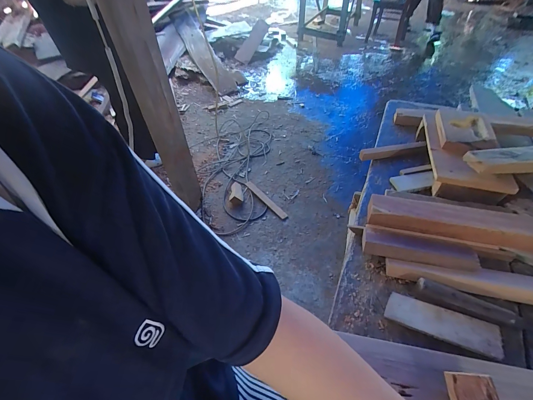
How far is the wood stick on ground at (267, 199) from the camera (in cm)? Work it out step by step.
Endpoints: (246, 182), (286, 219)
True span ≈ 31.1 cm
Span in the image = sqrt((286 - 246)^2 + (219 - 182)^2) = 54 px
Focal length ≈ 260 px
Depth = focal length * true span / span in the image = 260 * 31.1 / 54 = 149.7 cm
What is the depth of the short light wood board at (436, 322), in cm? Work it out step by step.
Endpoints: (386, 304), (502, 345)
True span ≈ 18.5 cm
Span in the image = sqrt((502 - 386)^2 + (345 - 304)^2) = 123 px
Depth = focal length * true span / span in the image = 260 * 18.5 / 123 = 39.1 cm
